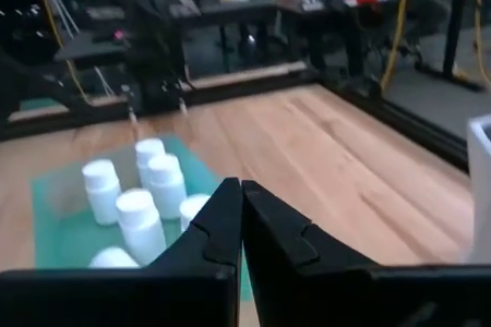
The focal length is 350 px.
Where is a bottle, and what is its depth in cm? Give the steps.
Position in the image: (138, 214)
Endpoints: (123, 232), (160, 220)
Size in the image = sqrt((160 - 123)^2 + (232 - 220)^2) = 39 px
True size: about 3.7 cm
Depth = focal length * true size / size in the image = 350 * 3.7 / 39 = 33.2 cm
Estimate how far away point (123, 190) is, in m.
0.49
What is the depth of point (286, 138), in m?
0.58
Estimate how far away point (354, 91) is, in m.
0.69
